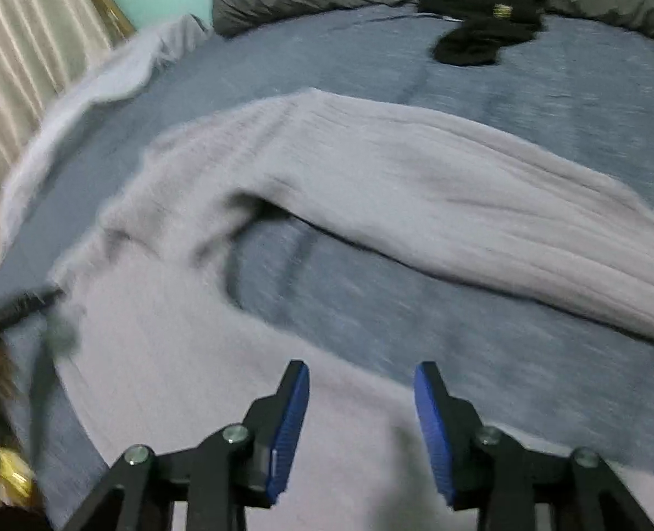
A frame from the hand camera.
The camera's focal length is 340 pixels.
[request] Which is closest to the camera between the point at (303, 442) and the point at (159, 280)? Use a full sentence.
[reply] Checking the point at (303, 442) against the point at (159, 280), the one with less depth is the point at (303, 442).
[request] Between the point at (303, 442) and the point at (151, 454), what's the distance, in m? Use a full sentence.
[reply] The distance from the point at (303, 442) to the point at (151, 454) is 0.15 metres.
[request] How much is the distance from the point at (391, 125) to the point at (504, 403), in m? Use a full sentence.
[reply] A string stretched from the point at (391, 125) to the point at (504, 403) would measure 0.27 metres.
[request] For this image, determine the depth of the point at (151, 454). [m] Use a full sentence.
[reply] Relative to the camera, the point at (151, 454) sits at a depth of 0.07 metres.
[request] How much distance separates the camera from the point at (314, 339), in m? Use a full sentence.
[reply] Judging by eye, the point at (314, 339) is 0.25 metres from the camera.
